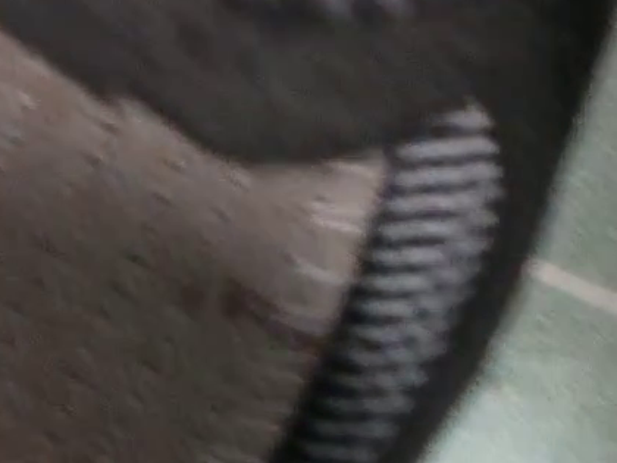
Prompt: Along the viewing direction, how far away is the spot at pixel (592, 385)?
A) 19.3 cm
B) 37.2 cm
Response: A

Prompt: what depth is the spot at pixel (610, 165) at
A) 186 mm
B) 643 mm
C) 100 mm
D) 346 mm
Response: A

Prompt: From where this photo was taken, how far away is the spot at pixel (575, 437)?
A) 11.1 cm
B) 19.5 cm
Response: B

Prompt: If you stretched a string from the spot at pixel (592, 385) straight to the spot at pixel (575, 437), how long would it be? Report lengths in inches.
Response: 0.3 in

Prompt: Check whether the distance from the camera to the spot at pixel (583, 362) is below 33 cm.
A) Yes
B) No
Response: A

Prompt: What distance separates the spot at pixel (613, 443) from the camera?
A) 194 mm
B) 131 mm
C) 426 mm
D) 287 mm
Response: A

